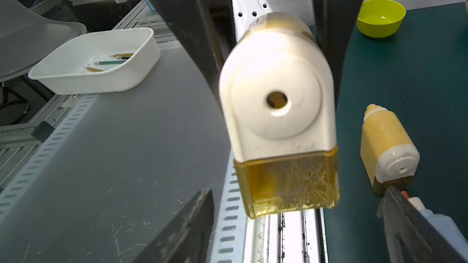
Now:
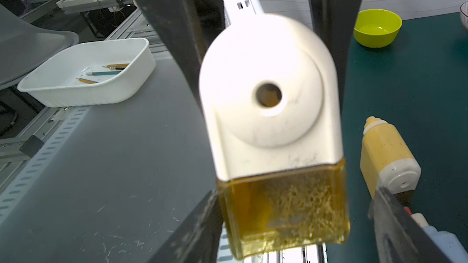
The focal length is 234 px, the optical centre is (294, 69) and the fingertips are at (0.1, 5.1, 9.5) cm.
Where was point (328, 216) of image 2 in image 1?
[323, 188]
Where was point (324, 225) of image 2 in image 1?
[319, 195]
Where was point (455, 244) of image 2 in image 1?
[451, 226]
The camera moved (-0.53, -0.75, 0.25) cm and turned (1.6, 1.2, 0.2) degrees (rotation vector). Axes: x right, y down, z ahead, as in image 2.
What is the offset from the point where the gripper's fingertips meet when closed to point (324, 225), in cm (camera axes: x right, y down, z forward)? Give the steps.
In image 1: (319, 195)
Lens distortion: small
Corrected for the turn = (319, 195) rotated by (-1.6, -1.2, -0.2) degrees = (315, 203)
Shift in y = 203 - 225 = -22 px
Pixels from centre = 203 - 69 = 134 px
Depth = (focal length × move down - pixels from centre × move ahead) / shift = (234 × (-0.75) - 134 × 0.25) / (-22) = (-175.5 - 33.5) / (-22) = -209 / (-22) = 9.5 cm
Right of the camera ≈ 1.2 cm
Down from the camera ≈ 6.0 cm
From the fingertips = (right, down, depth) - fingertips = (1.2, 6.0, 9.5) - (0.1, 5.1, 9.5) = (1.1, 0.9, 0.0) cm
If I closed now, would that point be between the fingertips? yes
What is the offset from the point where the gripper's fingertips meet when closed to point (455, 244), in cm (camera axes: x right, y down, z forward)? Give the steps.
In image 1: (451, 226)
Lens distortion: small
Corrected for the turn = (451, 226) rotated by (-1.6, -1.2, -0.2) degrees = (447, 233)
Shift in y = 233 - 244 = -11 px
Pixels from centre = 233 - 69 = 164 px
Depth = (focal length × move down - pixels from centre × move ahead) / shift = (234 × (-0.75) - 164 × 0.25) / (-11) = (-175.5 - 41) / (-11) = -216.5 / (-11) = 19.7 cm
Right of the camera ≈ 13.5 cm
Down from the camera ≈ 13.8 cm
From the fingertips = (right, down, depth) - fingertips = (13.5, 13.8, 19.7) - (0.1, 5.1, 9.5) = (13.4, 8.7, 10.2) cm
If I closed now, would that point be between the fingertips? no
